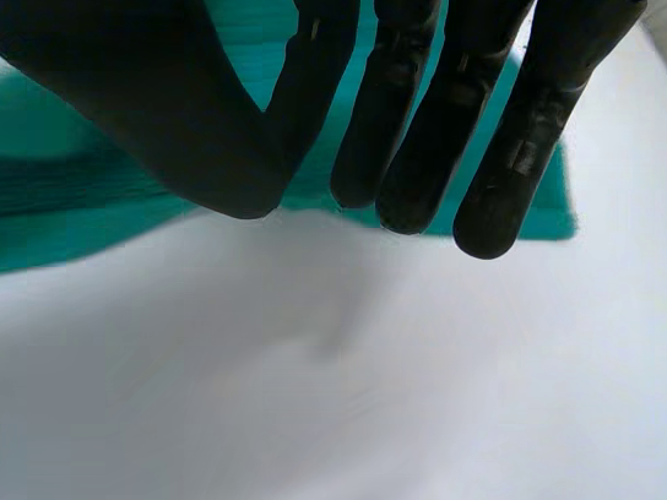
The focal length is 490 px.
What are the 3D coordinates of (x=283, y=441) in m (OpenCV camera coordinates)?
(-0.022, 0.084, 0.213)

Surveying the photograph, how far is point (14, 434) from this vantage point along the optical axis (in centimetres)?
18.1

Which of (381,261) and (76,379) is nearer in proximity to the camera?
(76,379)

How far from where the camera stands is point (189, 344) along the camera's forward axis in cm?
21.4

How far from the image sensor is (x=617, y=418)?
294mm

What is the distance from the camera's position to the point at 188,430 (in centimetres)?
19.9

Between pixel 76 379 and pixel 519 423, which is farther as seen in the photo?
pixel 519 423

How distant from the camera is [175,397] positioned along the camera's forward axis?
0.201 meters

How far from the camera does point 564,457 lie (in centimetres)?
26.8

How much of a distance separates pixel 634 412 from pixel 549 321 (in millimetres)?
77

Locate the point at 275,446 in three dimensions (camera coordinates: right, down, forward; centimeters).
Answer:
(-2.5, 8.5, 21.0)

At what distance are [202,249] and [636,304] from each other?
0.322 m

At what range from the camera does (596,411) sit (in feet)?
0.952

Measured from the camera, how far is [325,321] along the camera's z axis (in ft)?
0.801

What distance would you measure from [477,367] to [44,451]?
0.211 metres

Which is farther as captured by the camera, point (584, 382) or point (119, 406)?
point (584, 382)

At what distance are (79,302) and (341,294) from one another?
4.80 inches
